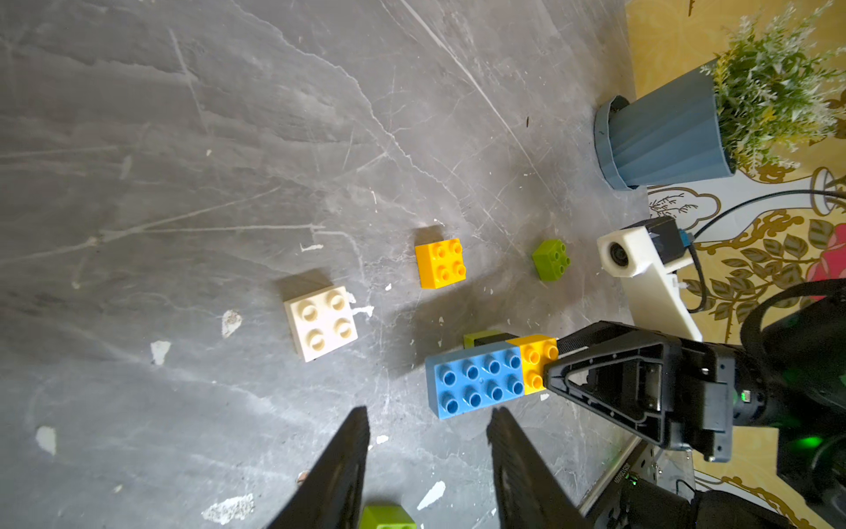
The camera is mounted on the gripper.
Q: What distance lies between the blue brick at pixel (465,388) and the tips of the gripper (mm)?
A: Around 94mm
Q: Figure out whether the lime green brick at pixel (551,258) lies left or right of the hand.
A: Right
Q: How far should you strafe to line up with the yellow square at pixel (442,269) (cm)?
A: Right by 1.3cm
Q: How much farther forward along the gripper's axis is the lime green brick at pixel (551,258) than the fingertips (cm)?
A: Around 21.1cm
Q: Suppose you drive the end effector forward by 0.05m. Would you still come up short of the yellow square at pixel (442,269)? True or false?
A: True
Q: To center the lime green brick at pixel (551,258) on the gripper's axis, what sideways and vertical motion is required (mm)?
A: Right by 131mm / down by 50mm
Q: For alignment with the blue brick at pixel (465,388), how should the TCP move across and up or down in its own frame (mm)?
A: Right by 25mm / down by 62mm
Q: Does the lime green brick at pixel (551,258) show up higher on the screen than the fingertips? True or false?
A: True
